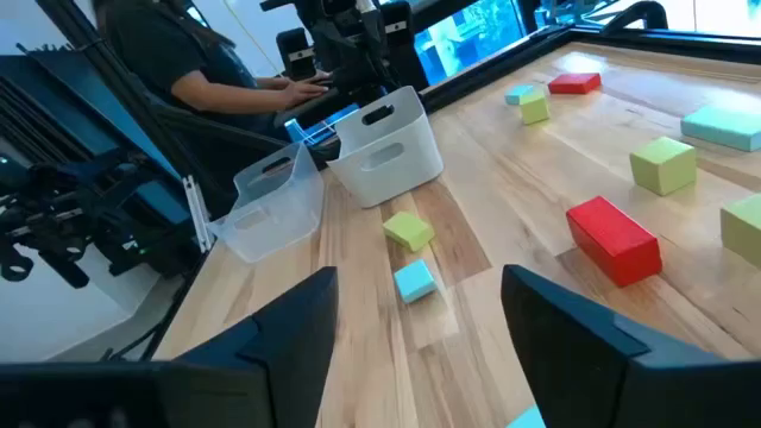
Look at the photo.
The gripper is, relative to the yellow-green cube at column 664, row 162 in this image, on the left.
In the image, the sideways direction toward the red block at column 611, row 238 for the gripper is right.
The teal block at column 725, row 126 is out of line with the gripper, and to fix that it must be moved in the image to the left.
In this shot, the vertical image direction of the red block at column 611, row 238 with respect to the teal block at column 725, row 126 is down.
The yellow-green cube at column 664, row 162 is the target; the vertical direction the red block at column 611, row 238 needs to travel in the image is up.
